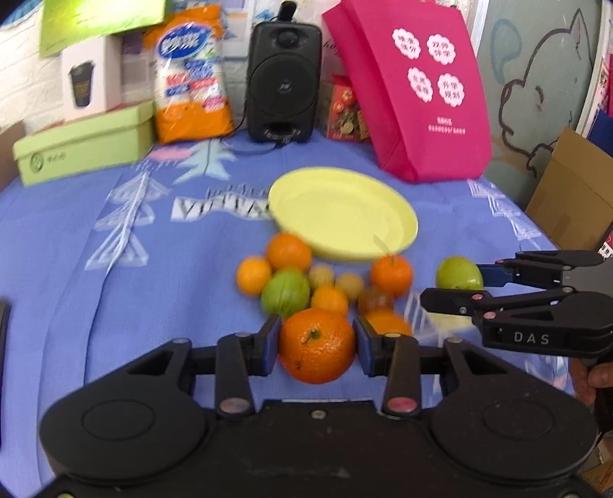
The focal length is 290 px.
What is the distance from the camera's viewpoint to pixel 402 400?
0.061m

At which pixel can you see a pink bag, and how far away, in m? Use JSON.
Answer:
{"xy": [417, 84], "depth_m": 0.464}

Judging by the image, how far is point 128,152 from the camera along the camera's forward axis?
0.396 meters

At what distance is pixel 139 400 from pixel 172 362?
0.074ft

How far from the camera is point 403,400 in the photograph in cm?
6.2

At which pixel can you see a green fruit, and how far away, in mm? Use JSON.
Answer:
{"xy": [285, 293], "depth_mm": 226}

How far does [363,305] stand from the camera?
0.791ft

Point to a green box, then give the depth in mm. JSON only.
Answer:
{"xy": [82, 143], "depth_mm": 350}

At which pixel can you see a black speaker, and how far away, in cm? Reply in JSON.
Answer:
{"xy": [283, 77], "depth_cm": 44.0}

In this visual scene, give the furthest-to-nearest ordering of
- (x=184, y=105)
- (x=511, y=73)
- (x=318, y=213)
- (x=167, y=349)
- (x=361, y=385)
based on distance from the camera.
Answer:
(x=511, y=73) > (x=184, y=105) > (x=318, y=213) > (x=361, y=385) > (x=167, y=349)

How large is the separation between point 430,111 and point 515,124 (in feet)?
2.080

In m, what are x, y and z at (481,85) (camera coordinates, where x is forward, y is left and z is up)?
(0.506, -0.391, 0.396)

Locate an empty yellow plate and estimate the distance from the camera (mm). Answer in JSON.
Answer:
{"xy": [345, 213], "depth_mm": 373}

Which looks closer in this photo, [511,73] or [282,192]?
[282,192]

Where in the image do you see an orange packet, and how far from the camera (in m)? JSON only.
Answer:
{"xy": [191, 77], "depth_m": 0.425}

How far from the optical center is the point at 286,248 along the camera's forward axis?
263mm

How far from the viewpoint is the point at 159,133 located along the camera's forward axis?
1.515ft

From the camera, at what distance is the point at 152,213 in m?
0.321

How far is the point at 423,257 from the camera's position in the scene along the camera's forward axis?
0.334 meters

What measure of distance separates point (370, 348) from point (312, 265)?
0.197 m

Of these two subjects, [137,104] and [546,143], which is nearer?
[137,104]

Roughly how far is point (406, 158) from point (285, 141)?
22.7cm

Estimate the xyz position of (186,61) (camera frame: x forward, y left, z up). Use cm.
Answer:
(40.5, 24.2, 35.7)
